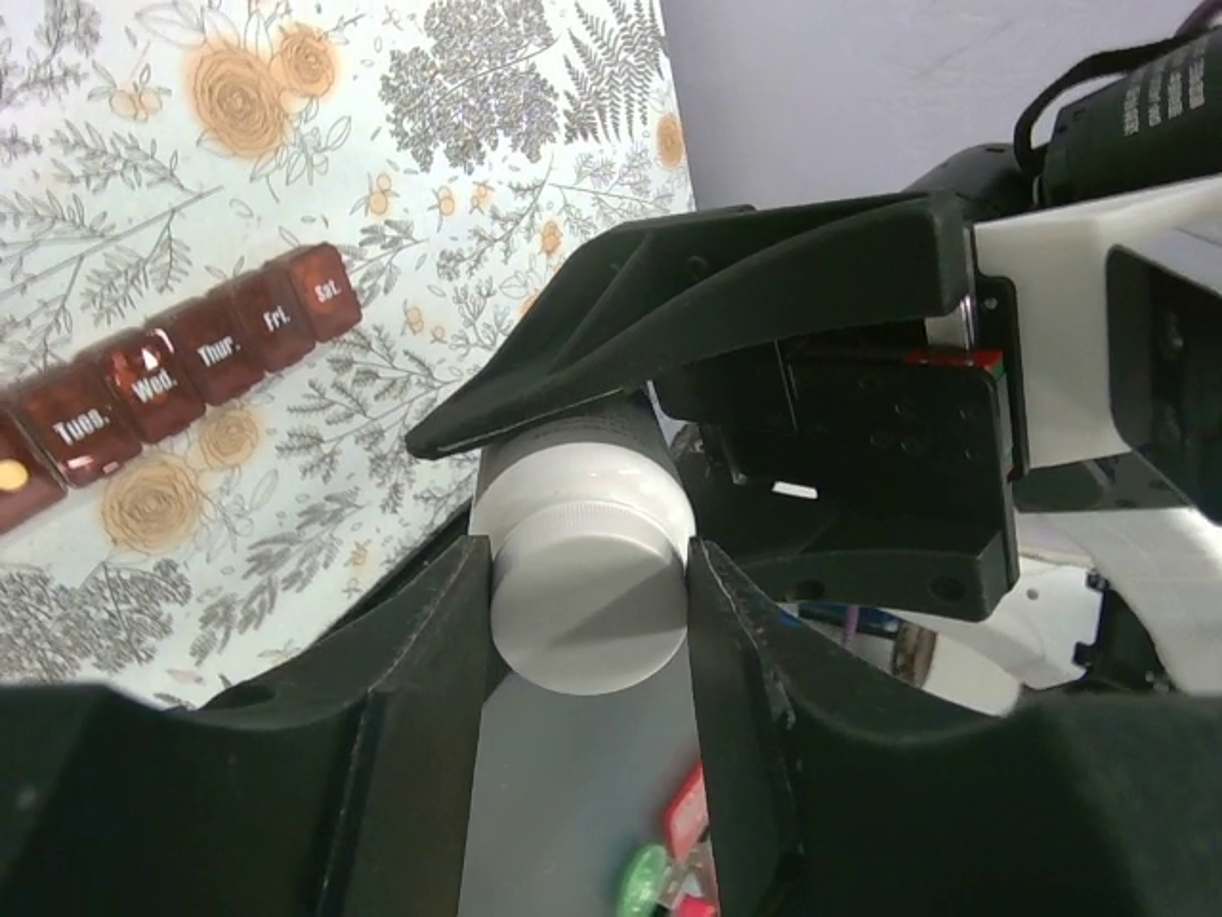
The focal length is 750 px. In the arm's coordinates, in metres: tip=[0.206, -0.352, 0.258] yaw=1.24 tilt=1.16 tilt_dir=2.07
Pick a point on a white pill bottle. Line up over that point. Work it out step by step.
White pill bottle: pixel (583, 511)
Where the gripper would land: (589, 555)
Error right in the picture ~ -0.008 m
Error up in the picture ~ 0.011 m
Picture right, in the arm's axes = (cos(yaw), sin(yaw)) = (cos(1.24), sin(1.24)) = (0.325, 0.946)
Picture up, in the arm's axes = (-sin(yaw), cos(yaw)) = (-0.946, 0.325)
Move = error right * picture right + error up * picture up = -0.008 * (0.325, 0.946) + 0.011 * (-0.946, 0.325) = (-0.013, -0.004) m
Target = tip + move = (0.206, -0.352) + (-0.013, -0.004) = (0.193, -0.356) m
Length of the move = sqrt((-0.013)**2 + (-0.004)**2) = 0.014 m
Lined up to begin with (within 0.02 m)? 0.014 < 0.02, so yes
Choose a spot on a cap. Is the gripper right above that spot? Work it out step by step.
Cap: pixel (587, 583)
Where the gripper would land: (589, 555)
Error right in the picture ~ -0.010 m
Error up in the picture ~ -0.002 m
Picture right, in the arm's axes = (cos(yaw), sin(yaw)) = (cos(1.24), sin(1.24)) = (0.325, 0.946)
Picture up, in the arm's axes = (-sin(yaw), cos(yaw)) = (-0.946, 0.325)
Move = error right * picture right + error up * picture up = -0.010 * (0.325, 0.946) + (-0.002) * (-0.946, 0.325) = (-0.001, -0.010) m
Target = tip + move = (0.206, -0.352) + (-0.001, -0.010) = (0.205, -0.362) m
Length of the move = sqrt((-0.001)**2 + (-0.010)**2) = 0.010 m
Lined up (within 0.02 m)? 0.010 < 0.02, so yes
